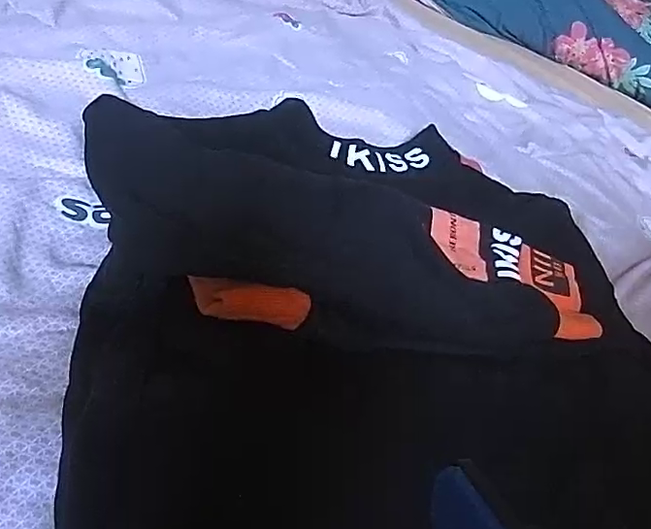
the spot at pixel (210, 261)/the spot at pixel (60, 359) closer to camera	The spot at pixel (60, 359).
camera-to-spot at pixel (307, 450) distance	241 millimetres.
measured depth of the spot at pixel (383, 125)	535 millimetres.
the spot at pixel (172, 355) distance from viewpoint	248 millimetres.
